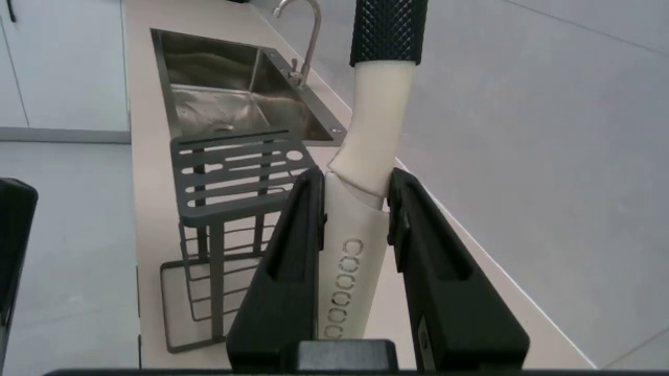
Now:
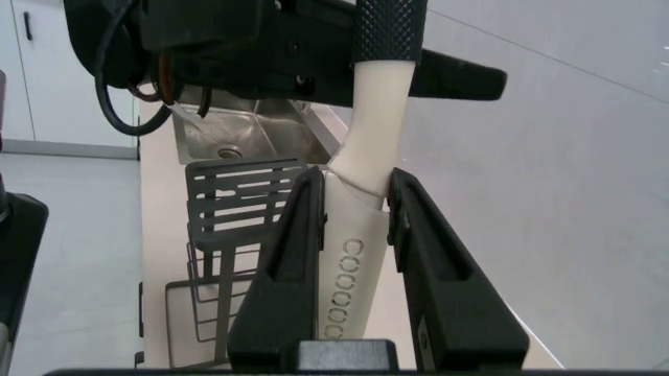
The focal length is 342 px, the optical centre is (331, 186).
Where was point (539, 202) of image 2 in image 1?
[541, 173]
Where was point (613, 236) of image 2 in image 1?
[616, 206]
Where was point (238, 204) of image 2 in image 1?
[228, 177]
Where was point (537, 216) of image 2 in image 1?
[538, 188]
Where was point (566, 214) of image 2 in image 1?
[567, 185]
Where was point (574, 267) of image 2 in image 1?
[575, 239]
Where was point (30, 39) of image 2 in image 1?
[14, 21]
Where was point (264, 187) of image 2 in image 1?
[256, 159]
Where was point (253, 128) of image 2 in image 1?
[249, 108]
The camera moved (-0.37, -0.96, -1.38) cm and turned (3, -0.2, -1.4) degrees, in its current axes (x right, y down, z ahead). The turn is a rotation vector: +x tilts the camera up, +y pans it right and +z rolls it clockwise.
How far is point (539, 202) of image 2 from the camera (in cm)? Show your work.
In image 1: (541, 173)
Lens distortion: small
Without the rotation = (541, 173) rotated by (-3, 0.2, 1.4) degrees = (543, 196)
Shift in y = 196 - 202 = -6 px, too small to triangulate
Depth by eye ~ 58.3 cm
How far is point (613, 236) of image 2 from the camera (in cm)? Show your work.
In image 1: (616, 206)
Lens distortion: small
Without the rotation = (616, 206) rotated by (-3, 0.2, 1.4) degrees = (619, 231)
Shift in x = 619 - 613 = 6 px, too small to triangulate
Depth by eye ~ 49.2 cm
